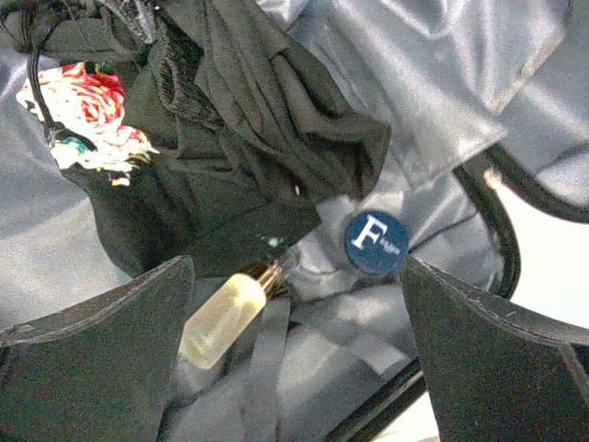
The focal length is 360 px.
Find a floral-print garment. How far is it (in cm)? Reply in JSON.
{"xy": [85, 100], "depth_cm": 30.3}
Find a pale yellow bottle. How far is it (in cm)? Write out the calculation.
Pixel: (224, 317)
Endpoints: (187, 358), (267, 265)
Span in the image = √((267 − 187)² + (358 − 265)²) = 123 px
True span ≈ 9.6 cm
Depth = focal length × true span / span in the image = 360 × 9.6 / 123 = 28.1 cm
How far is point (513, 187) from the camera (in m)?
0.308
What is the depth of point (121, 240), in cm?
25.7
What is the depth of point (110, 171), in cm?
28.2
